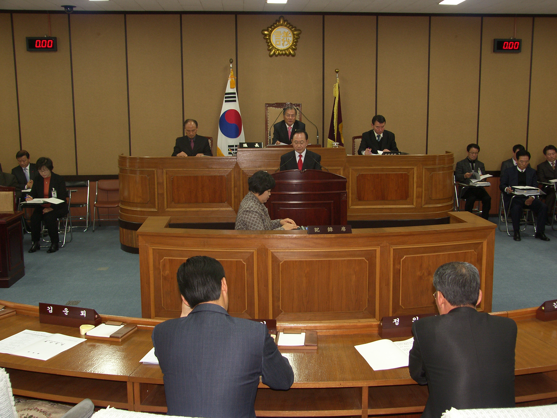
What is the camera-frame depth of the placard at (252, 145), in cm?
821.5
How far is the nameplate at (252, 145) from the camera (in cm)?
821.5
